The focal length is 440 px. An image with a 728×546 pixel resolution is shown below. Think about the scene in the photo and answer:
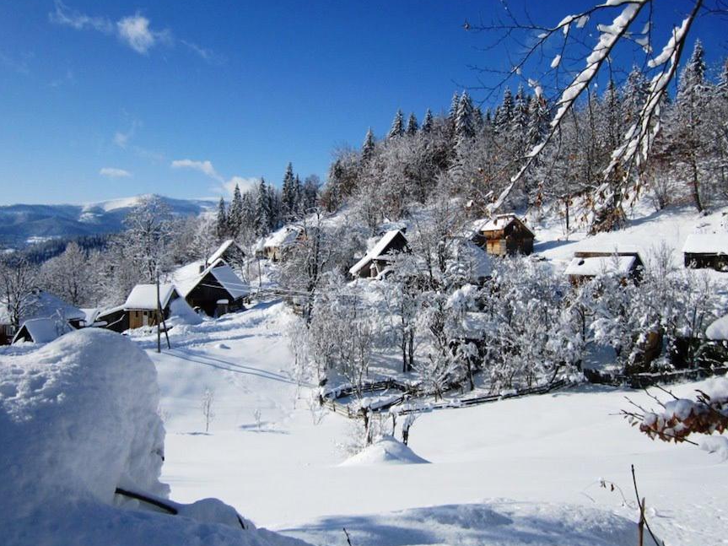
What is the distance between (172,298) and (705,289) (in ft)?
127

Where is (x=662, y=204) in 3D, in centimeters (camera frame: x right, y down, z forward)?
(2566, -592, 3900)

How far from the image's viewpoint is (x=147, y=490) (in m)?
2.78

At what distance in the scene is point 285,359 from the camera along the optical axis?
94.9 feet

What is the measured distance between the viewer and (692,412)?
2.15 m

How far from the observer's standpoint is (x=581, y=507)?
15.3 ft

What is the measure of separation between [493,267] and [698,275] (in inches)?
502

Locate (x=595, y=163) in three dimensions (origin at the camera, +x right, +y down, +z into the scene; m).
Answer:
(2.13, -1.02, 4.16)

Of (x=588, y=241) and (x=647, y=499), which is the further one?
(x=588, y=241)

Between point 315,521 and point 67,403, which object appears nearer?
point 67,403

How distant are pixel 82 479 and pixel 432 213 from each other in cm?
2634

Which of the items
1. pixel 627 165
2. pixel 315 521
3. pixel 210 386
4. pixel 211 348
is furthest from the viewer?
pixel 211 348

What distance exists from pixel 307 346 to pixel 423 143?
137 ft

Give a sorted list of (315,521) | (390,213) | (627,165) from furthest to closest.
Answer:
1. (390,213)
2. (315,521)
3. (627,165)

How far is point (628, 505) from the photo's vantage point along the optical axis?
5.46m

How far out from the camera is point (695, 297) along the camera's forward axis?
25.2 m

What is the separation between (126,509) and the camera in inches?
85.0

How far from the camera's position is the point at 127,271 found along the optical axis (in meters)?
55.3

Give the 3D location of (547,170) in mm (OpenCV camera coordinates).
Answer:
(1489, -839, 3638)

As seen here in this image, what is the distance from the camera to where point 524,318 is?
1021 inches

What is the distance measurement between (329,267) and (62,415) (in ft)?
120

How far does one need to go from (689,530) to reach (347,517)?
355 centimetres

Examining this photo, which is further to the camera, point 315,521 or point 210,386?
point 210,386
